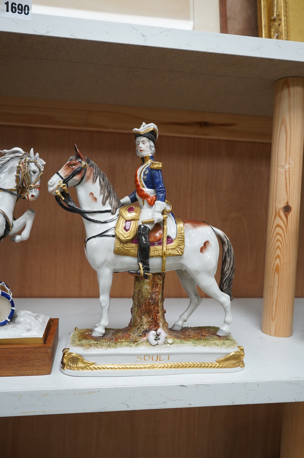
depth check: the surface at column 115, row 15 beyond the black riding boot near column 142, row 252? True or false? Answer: true
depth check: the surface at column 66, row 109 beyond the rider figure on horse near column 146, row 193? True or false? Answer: true
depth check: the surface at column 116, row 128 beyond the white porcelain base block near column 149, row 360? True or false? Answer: true
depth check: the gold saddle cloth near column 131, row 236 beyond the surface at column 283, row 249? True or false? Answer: false
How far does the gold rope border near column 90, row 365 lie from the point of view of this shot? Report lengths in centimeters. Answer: roughly 57.1 centimeters
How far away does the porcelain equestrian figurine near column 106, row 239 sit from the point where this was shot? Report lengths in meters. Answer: roughly 0.596 meters
